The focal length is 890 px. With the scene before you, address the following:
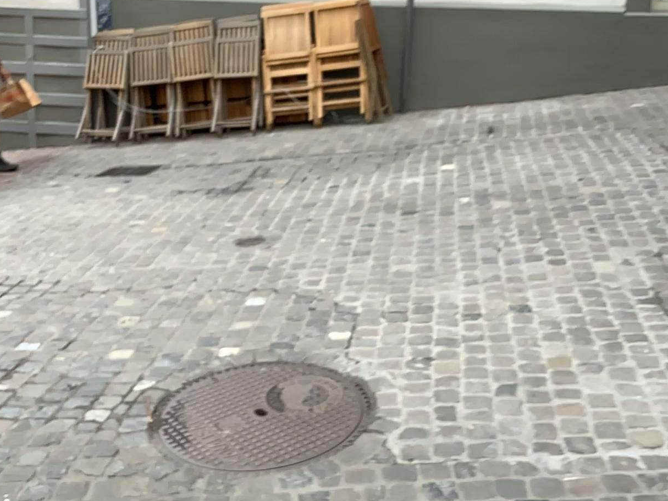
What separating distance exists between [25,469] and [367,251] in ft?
6.93

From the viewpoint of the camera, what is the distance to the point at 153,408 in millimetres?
2971

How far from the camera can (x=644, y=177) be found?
16.1ft

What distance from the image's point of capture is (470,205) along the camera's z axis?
479cm

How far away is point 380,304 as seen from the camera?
12.1ft

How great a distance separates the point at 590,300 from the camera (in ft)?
11.7

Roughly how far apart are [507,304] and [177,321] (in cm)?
135

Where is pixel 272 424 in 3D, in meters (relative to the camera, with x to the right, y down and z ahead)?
(-0.20, 0.55, 2.82)

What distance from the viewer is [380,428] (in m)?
2.76

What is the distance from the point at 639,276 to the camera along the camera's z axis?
3.75 metres

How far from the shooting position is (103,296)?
4.05 metres

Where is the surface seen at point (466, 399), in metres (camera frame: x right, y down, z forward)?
(0.42, 0.48, 2.89)

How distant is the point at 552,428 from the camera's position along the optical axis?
106 inches

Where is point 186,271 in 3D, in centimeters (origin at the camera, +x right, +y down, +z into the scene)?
(-72, 10, 429)
